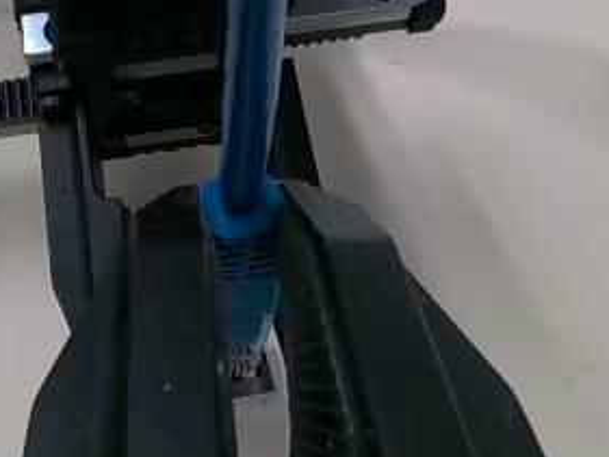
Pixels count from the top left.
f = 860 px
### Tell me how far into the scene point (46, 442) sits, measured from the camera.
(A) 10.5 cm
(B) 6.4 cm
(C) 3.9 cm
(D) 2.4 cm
(B) 6.4 cm

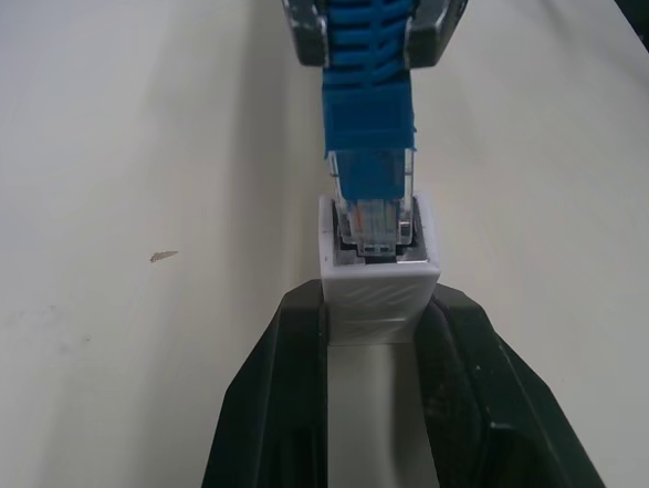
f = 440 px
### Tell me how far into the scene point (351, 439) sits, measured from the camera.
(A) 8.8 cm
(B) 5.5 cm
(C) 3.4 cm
(A) 8.8 cm

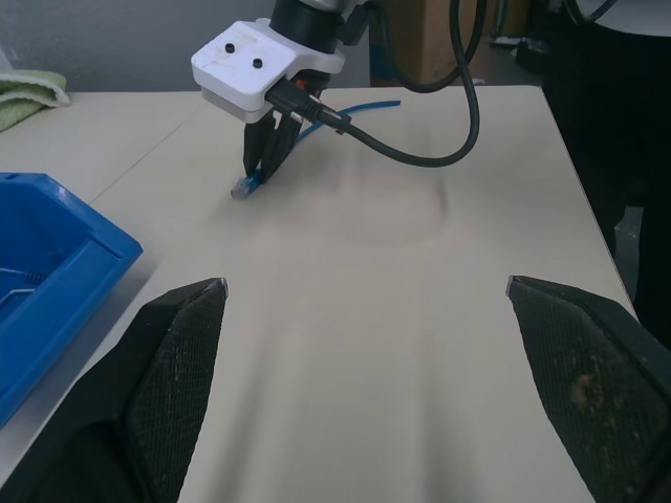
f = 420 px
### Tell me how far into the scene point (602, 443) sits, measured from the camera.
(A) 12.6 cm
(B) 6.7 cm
(B) 6.7 cm

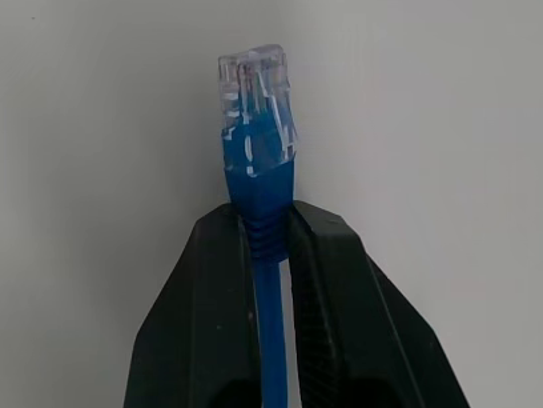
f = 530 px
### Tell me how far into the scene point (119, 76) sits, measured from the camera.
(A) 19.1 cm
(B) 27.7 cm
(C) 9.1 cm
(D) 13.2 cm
(C) 9.1 cm

